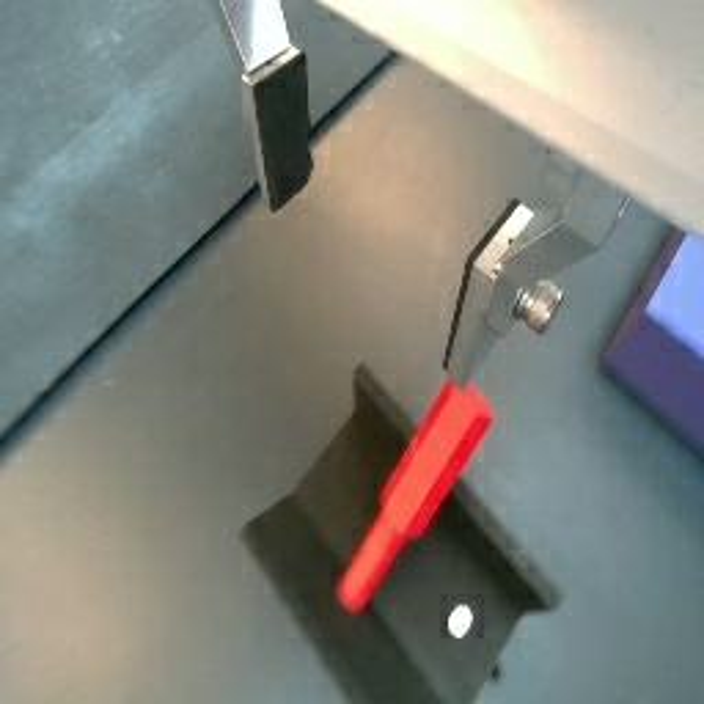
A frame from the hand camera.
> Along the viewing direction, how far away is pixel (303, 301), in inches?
11.5 inches
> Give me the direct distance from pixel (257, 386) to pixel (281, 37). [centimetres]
16.6 centimetres
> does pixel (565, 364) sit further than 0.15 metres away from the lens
yep
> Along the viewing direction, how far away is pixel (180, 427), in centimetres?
26.5 centimetres
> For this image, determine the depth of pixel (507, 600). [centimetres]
21.8 centimetres
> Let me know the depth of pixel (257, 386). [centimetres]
27.2 centimetres
